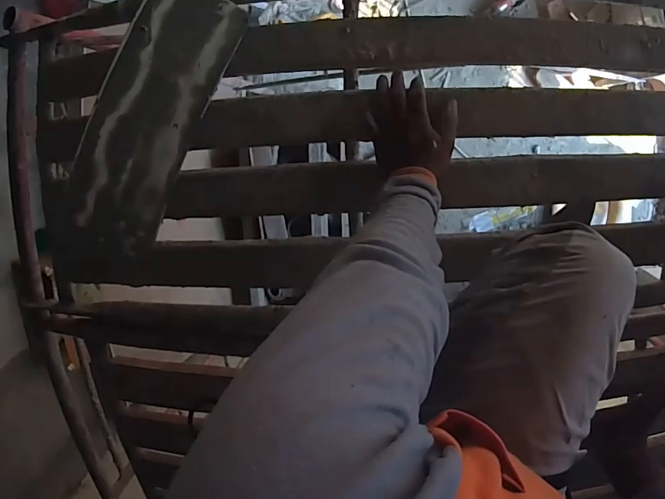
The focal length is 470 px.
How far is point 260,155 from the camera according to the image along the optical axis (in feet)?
6.523

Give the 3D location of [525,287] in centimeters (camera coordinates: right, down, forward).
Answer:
(18.1, 3.9, 41.9)

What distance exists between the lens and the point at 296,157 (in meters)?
2.106

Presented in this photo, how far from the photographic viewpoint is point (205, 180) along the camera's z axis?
0.643 m

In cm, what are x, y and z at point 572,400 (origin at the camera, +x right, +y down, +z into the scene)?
(21.7, 15.1, 38.9)

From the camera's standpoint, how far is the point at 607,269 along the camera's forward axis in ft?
1.299

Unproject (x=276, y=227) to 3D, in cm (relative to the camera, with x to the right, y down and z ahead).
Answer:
(-25.3, -9.5, 212.6)

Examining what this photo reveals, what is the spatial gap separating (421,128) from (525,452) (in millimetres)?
396

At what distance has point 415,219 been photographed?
456mm

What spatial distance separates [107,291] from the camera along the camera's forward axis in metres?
1.420

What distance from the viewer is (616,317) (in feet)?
1.294

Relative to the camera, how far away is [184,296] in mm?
2072

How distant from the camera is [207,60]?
58.7 centimetres

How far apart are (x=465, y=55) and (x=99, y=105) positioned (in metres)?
0.493
